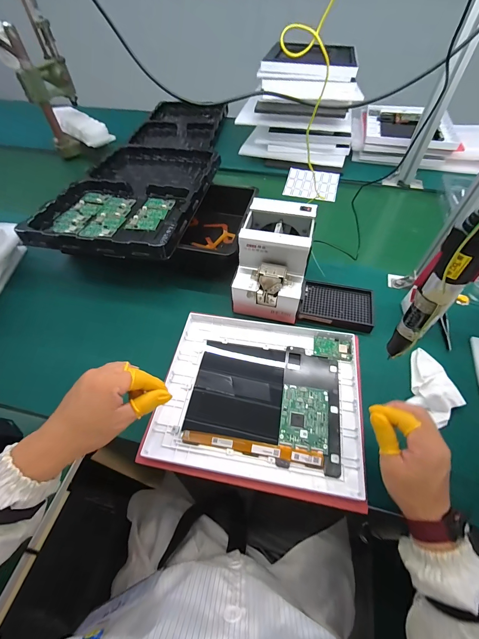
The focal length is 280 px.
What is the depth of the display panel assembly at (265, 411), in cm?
45.7
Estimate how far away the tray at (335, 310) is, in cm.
54.8
